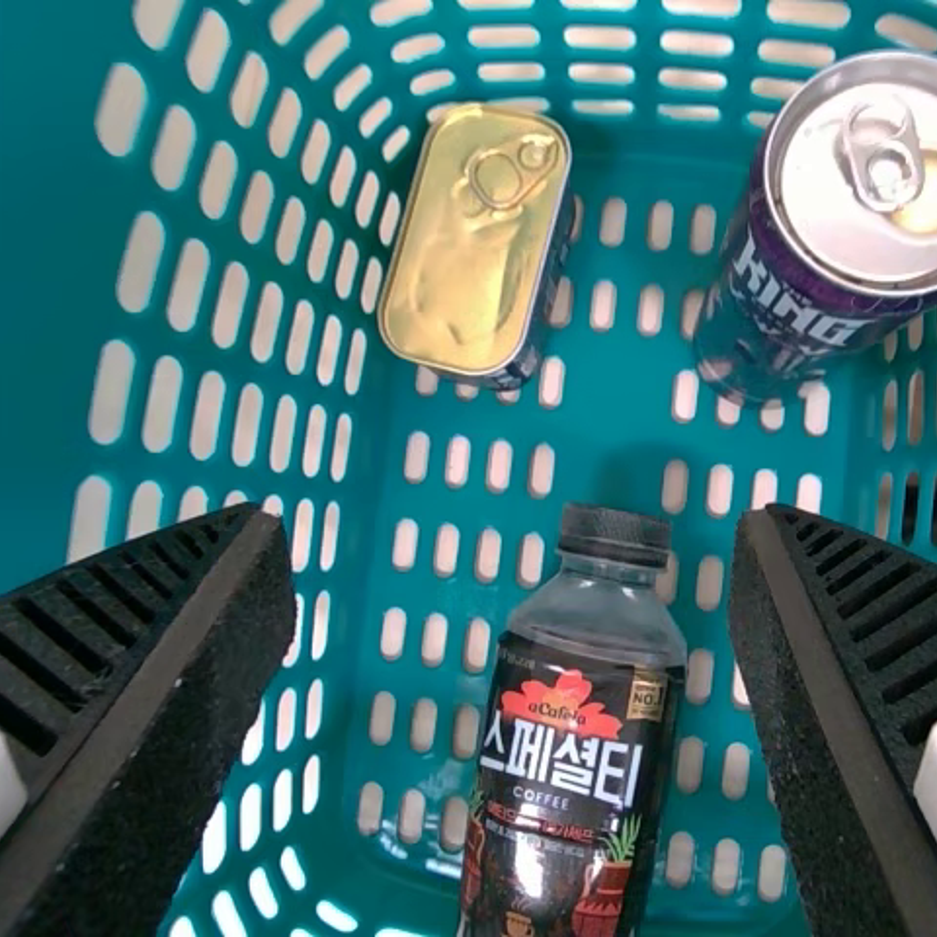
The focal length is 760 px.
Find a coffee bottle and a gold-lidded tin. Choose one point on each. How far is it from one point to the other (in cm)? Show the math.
Coffee bottle: at (574, 762), depth ≈ 24.1 cm
Gold-lidded tin: at (475, 239), depth ≈ 28.0 cm
Offset across the image ≈ 18.0 cm
Depth offset = 28.0 - 24.1 = 3.9 cm
Straight-line distance = √(offset across the image² + depth offset²) = √(18.0² + 3.9²) = 18.4 cm
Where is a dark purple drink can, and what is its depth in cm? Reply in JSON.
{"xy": [885, 174], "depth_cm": 16.7}
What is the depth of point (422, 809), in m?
0.313
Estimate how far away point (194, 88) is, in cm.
20.7
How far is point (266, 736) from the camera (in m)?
0.264
